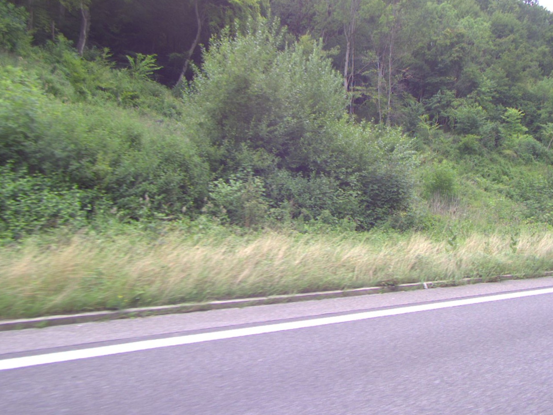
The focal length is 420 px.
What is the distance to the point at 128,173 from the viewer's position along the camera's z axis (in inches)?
405

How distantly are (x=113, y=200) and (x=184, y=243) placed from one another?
272 centimetres

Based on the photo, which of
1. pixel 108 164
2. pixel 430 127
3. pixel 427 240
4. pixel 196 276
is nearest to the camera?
pixel 196 276

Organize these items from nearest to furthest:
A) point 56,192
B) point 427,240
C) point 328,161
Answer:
point 56,192, point 427,240, point 328,161

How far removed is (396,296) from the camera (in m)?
7.75

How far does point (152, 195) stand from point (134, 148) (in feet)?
9.12

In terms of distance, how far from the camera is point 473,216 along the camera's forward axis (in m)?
19.0

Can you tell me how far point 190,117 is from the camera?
15.0 meters

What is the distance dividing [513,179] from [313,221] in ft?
169

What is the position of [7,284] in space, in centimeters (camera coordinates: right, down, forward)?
(-367, 101, 576)

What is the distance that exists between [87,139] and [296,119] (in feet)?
25.8

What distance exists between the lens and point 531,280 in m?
10.1

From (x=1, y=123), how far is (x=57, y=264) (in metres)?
5.14

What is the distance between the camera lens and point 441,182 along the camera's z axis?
29.7 metres

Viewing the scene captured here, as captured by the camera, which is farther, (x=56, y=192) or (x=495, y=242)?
(x=495, y=242)

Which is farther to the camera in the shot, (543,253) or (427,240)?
(427,240)

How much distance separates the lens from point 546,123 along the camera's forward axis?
209ft

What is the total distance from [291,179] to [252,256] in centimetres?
614

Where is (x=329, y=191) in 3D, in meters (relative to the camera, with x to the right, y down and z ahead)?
(1.81, -0.54, 14.55)

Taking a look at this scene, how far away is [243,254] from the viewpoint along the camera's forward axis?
7.85 meters

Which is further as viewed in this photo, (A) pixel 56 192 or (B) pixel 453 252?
(B) pixel 453 252

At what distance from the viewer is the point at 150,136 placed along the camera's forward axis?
12.0 metres

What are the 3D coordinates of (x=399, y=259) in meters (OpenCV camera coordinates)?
(2.83, 1.14, 9.62)
